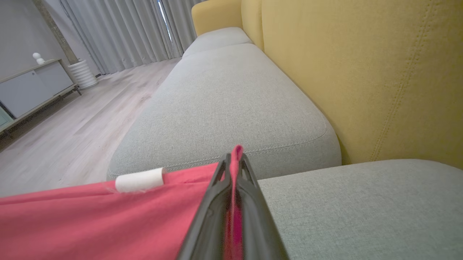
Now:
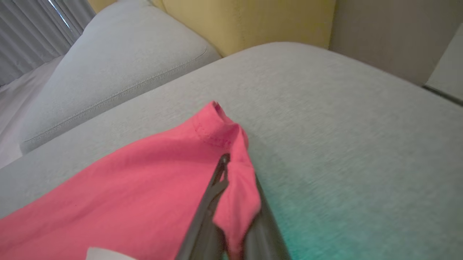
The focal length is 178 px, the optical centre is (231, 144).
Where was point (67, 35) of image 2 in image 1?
[167, 46]
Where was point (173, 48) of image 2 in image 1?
[288, 119]
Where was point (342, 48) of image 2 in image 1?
out of view
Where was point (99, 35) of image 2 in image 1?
[203, 69]
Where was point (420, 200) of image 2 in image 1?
out of view
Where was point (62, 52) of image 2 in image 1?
[159, 59]
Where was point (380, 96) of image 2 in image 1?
out of view
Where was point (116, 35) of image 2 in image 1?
[221, 77]
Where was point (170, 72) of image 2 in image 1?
[280, 149]
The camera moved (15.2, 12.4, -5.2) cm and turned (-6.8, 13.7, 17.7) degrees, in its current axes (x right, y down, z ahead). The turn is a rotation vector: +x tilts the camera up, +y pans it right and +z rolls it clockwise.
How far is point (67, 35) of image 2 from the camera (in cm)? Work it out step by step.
Match in image 1: (167, 46)
Lens distortion: too large to triangulate
Depth ~ 242.7 cm
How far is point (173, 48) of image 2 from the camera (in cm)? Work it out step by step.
Match in image 1: (288, 119)
Lens distortion: small
With the camera's turn undone = (288, 119) rotated by (6.8, -13.7, -17.7) degrees = (232, 89)
Parallax in x = 232 - 173 = 59 px
Pixels from centre = 232 - 231 = 1 px
Depth = (focal length * move right - pixels from centre * move ahead) / parallax = (178 * 15.2 - 1 * (-5.2)) / 59 = (2705.6 - (-5.2)) / 59 = 2710.8 / 59 = 45.9 cm
